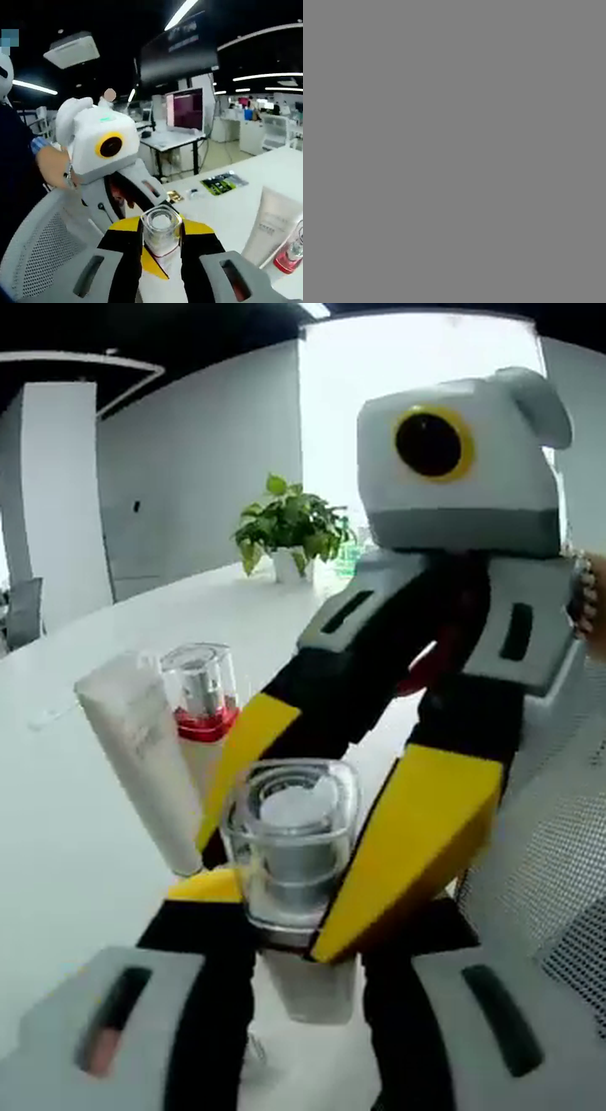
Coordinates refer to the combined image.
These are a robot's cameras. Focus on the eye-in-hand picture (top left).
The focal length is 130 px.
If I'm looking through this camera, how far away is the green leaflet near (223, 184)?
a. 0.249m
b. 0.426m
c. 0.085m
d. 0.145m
b. 0.426m

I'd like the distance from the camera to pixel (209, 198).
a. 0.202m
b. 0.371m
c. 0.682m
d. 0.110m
b. 0.371m

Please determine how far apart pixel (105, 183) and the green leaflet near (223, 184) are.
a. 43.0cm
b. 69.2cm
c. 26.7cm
a. 43.0cm

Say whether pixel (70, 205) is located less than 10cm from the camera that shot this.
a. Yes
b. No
b. No

